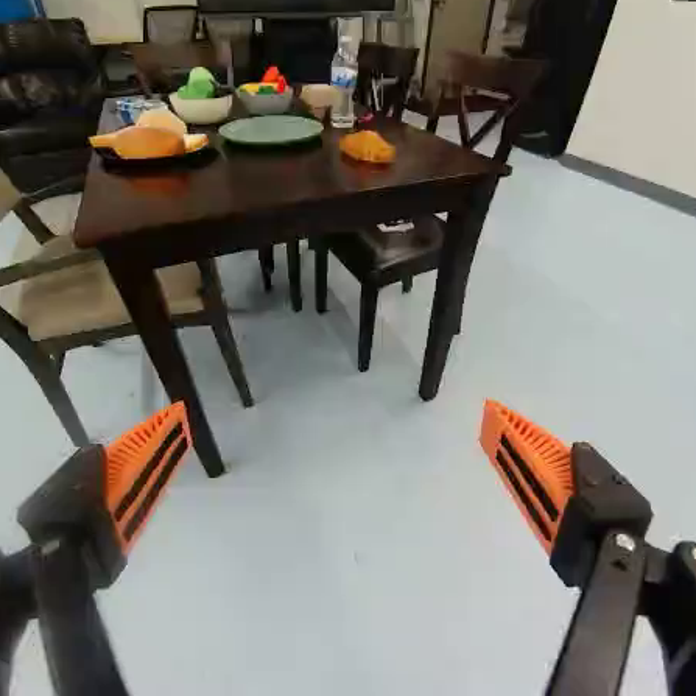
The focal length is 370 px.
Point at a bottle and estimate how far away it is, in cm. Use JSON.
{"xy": [344, 87], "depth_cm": 91.8}
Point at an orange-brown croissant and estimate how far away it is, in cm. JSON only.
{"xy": [368, 145], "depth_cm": 74.5}
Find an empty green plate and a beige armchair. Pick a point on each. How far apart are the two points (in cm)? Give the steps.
Empty green plate: at (271, 131), depth ≈ 91.9 cm
Beige armchair: at (58, 282), depth ≈ 93.7 cm
Difference in the image plane ≈ 66.1 cm
Depth difference = 93.7 - 91.9 = 1.8 cm
Total distance = √(difference in the image plane² + depth difference²) = √(66.1² + 1.8²) = 66.1 cm
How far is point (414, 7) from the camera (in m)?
4.422
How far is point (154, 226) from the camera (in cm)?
54.4
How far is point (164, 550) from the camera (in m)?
0.833
